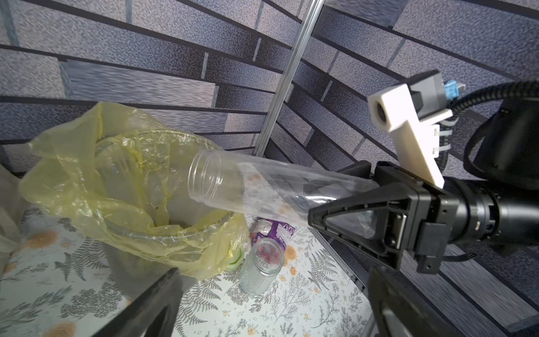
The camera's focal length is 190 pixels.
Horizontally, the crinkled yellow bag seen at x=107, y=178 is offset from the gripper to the left.
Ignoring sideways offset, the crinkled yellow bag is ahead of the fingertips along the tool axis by 181 millimetres.
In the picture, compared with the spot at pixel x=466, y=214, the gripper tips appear lower.
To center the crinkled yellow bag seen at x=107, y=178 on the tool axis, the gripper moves 244 millimetres left and 52 millimetres down.
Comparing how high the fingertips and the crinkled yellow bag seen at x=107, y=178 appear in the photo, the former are lower.
